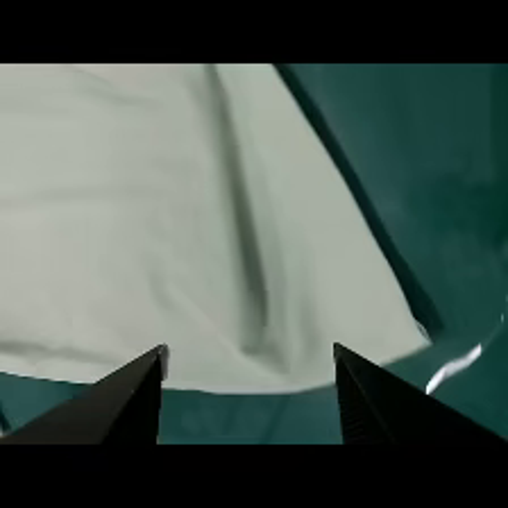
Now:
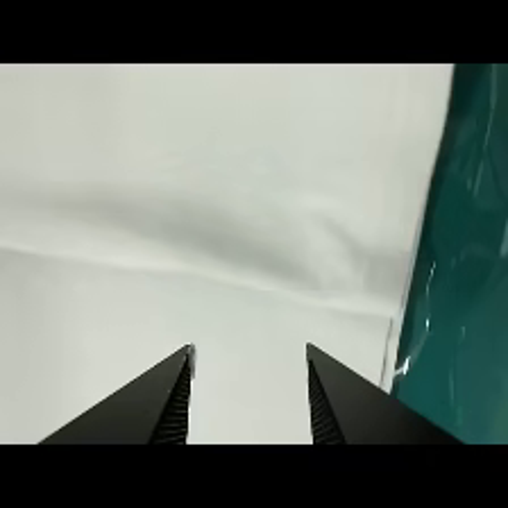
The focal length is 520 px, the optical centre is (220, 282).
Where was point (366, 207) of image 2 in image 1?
out of view
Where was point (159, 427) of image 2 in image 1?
on the gripper
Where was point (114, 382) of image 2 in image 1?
[107, 232]
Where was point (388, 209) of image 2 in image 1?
out of view
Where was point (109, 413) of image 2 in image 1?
on the gripper
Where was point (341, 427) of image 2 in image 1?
on the gripper
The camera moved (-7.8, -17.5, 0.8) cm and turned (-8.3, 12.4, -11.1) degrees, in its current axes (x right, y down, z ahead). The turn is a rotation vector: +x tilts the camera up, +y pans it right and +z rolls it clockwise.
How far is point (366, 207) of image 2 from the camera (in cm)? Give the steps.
Match in image 1: out of view, so can't triangulate
Estimated depth ≈ 23.3 cm
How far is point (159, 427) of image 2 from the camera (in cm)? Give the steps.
Match in image 1: it moves with the camera, so can't triangulate
Estimated depth ≈ 12.2 cm
